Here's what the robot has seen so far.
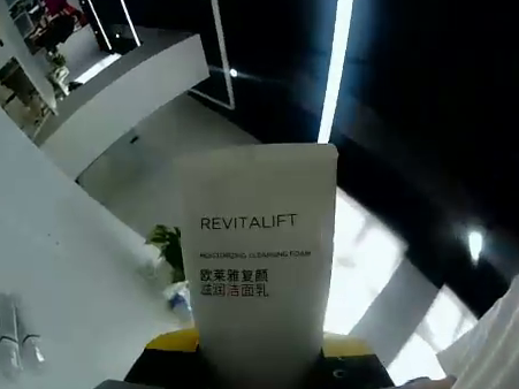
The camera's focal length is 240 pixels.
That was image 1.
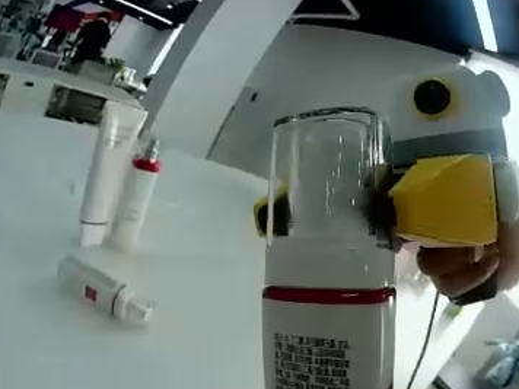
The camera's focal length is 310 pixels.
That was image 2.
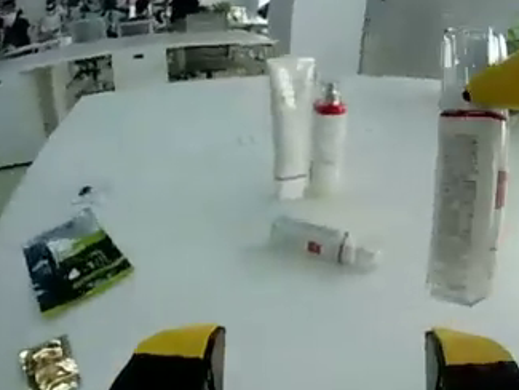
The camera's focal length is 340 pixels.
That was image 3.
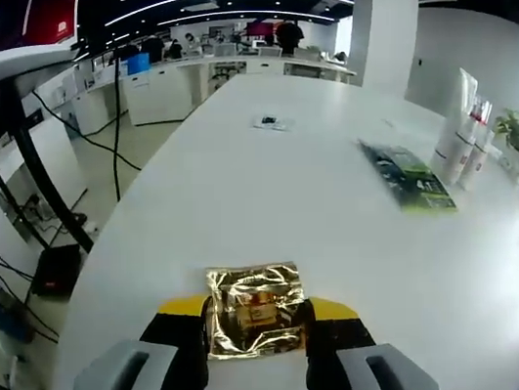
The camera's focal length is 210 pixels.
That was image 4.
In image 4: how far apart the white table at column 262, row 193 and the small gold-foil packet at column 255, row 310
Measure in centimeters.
11.6
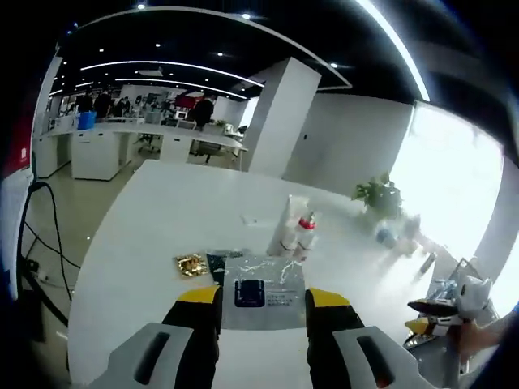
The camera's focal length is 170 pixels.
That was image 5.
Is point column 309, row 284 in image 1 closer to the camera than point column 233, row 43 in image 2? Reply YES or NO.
YES
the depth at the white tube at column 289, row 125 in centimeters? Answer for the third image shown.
40.1
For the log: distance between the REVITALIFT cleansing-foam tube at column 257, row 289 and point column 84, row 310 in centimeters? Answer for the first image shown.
54.4
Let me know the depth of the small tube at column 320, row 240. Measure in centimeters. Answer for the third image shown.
34.9
